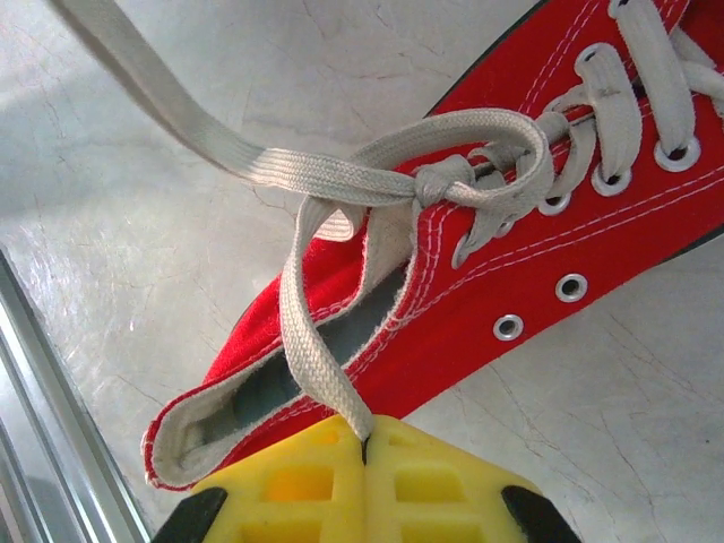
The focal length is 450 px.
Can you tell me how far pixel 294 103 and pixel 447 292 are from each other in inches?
5.06

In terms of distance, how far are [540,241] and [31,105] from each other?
30.3cm

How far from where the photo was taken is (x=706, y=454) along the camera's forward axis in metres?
0.133

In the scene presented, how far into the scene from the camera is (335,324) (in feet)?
0.418

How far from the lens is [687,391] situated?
136 mm

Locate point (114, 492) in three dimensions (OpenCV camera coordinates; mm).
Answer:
(-122, 111, 223)

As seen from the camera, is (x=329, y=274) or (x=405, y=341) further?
(x=329, y=274)

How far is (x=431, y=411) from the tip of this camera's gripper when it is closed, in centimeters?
7.9

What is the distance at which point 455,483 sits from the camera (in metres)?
0.069

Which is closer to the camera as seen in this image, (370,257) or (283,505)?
(283,505)

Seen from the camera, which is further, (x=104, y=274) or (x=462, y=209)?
(x=104, y=274)

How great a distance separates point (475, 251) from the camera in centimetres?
10.4

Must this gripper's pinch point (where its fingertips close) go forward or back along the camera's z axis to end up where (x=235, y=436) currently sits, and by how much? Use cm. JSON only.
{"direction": "forward", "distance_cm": 2.9}

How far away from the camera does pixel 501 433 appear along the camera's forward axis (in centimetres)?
15.5

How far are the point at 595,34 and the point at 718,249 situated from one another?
0.248ft

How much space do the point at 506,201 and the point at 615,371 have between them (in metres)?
0.087

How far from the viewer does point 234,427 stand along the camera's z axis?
129mm

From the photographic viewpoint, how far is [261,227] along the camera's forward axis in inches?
7.82

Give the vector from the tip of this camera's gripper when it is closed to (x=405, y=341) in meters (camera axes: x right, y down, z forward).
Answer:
(0.011, -0.018, 0.018)

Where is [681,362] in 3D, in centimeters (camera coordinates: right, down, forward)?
(10.1, 2.8, 13.7)

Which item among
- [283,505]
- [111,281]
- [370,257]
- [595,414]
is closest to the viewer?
[283,505]

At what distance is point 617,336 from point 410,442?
101 mm

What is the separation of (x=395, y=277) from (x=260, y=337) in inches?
1.78

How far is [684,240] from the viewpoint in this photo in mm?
110

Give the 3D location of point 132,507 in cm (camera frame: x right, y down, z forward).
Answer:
(-11.0, 11.6, 21.7)

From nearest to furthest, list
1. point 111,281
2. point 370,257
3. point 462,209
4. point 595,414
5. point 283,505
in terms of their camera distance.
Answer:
point 283,505 → point 462,209 → point 370,257 → point 595,414 → point 111,281

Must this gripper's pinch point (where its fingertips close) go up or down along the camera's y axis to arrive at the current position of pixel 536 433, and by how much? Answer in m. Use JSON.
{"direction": "down", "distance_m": 0.020}
